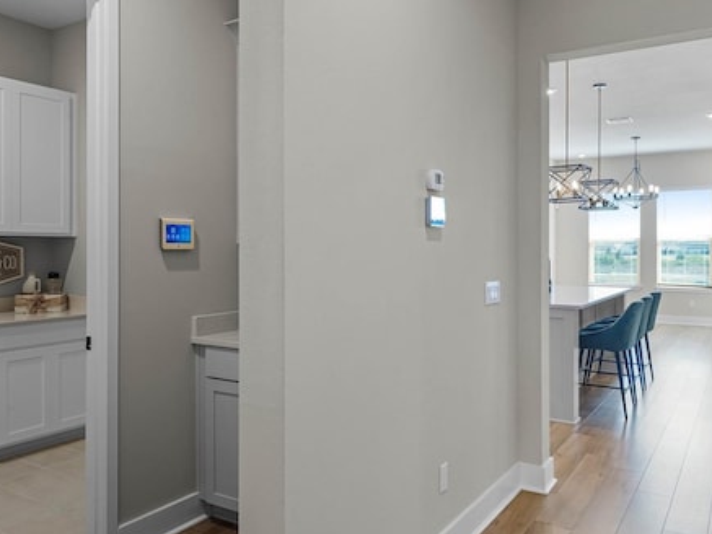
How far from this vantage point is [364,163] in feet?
6.83

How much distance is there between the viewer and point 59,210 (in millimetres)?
4485

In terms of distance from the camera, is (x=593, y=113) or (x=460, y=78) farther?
(x=593, y=113)

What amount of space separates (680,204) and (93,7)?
34.6 ft

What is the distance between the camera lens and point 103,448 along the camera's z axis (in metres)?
2.58

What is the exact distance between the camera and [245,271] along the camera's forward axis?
70.3 inches

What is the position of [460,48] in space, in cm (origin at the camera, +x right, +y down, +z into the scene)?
(46, -98, 277)

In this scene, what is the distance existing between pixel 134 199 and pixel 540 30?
2.32 m

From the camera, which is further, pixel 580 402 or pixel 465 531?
pixel 580 402

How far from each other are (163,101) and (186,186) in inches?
15.9

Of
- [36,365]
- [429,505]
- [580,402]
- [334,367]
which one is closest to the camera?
[334,367]

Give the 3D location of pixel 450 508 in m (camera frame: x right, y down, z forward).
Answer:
(0.40, 1.03, 2.73)

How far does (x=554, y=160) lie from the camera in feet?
38.1

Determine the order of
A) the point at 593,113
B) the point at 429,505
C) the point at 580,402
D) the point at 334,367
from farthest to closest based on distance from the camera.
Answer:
the point at 593,113 > the point at 580,402 > the point at 429,505 > the point at 334,367

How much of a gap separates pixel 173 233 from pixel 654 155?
10201 mm

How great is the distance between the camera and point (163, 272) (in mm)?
2835

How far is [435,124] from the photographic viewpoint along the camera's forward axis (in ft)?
8.38

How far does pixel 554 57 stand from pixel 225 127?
1822 millimetres

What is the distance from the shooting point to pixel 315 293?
1.86 m

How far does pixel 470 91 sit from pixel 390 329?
4.16 feet

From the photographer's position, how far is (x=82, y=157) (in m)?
4.55

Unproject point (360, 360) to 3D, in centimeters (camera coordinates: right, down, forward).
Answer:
(1, 31, 209)

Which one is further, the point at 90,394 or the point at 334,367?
the point at 90,394
